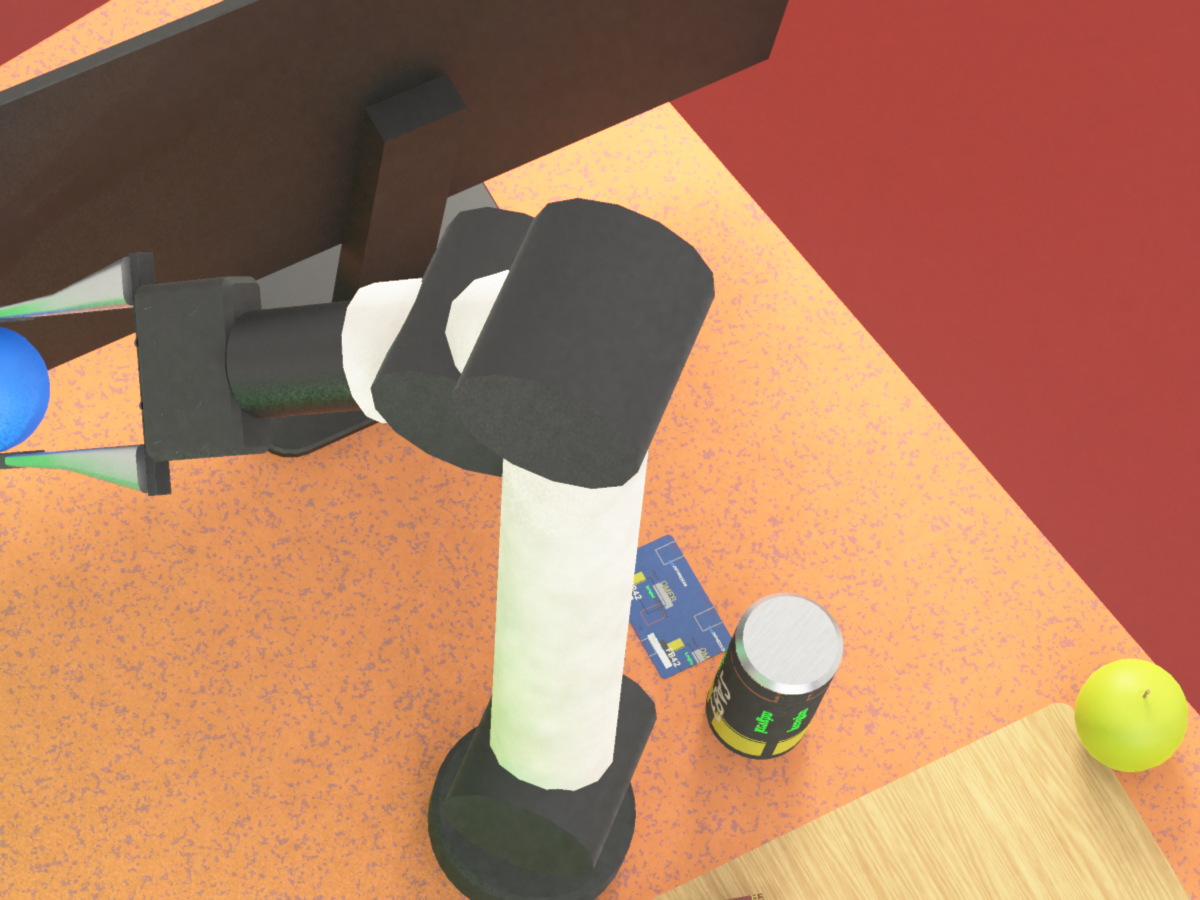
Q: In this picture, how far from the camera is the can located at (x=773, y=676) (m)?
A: 2.48 metres or so.
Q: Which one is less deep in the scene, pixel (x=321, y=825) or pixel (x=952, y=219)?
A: pixel (x=321, y=825)
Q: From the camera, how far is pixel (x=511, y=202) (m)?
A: That's 2.73 metres.
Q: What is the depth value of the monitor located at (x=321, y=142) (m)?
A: Around 2.44 metres.
